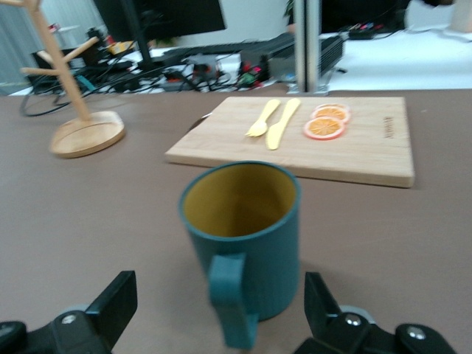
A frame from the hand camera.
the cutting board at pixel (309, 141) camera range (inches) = 16
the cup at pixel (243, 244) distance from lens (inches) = 6
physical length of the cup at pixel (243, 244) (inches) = 5
